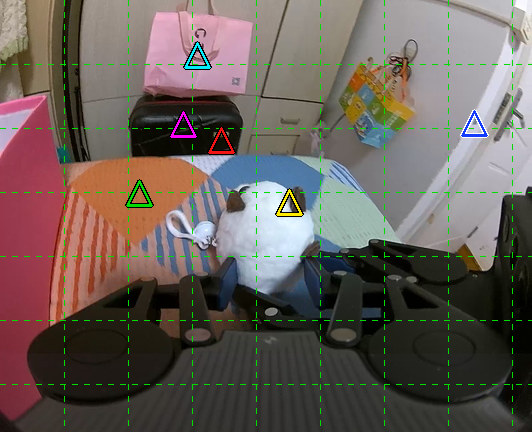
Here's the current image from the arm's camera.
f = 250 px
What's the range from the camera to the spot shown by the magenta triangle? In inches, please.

Depth: 26.0 inches.

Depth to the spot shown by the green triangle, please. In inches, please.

The camera is 9.1 inches from the spot shown by the green triangle.

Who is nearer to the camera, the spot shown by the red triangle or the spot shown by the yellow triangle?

The spot shown by the yellow triangle is in front.

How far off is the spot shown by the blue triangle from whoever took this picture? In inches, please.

I'd say 20.1 inches.

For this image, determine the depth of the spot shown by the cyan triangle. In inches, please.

Roughly 24.1 inches from the viewpoint.

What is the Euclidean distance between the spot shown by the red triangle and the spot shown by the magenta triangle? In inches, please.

Approximately 5.3 inches.

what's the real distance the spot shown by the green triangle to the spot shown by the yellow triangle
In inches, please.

Close to 6.4 inches.

